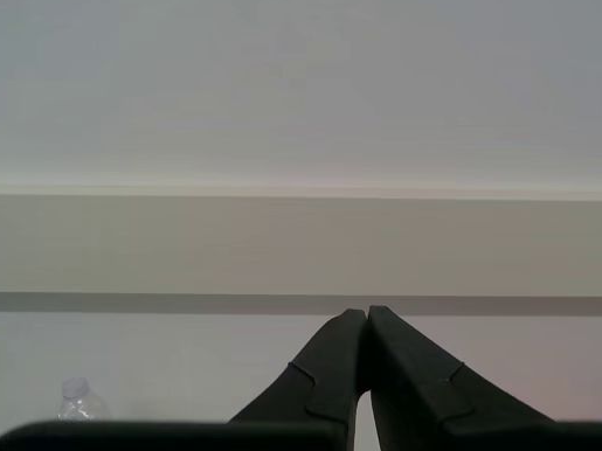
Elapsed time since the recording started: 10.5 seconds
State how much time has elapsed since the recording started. 10.5 seconds have elapsed since the recording started.
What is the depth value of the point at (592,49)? Maybe 0.397 meters.
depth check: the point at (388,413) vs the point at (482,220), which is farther The point at (482,220) is the farther one.
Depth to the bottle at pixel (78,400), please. Depth: 0.519 meters.
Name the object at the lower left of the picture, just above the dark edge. A clear plastic bottle
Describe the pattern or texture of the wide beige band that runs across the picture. Plain and smooth
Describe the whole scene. A wide beige horizontal band crosses the view, with a pale grey surface above it and a lighter area below. The dark jaws of a gripper reach up from the bottom edge with their tips close together. The top of a clear plastic bottle shows at the lower left.
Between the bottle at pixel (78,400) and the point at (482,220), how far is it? That's roughly 0.480 meters.
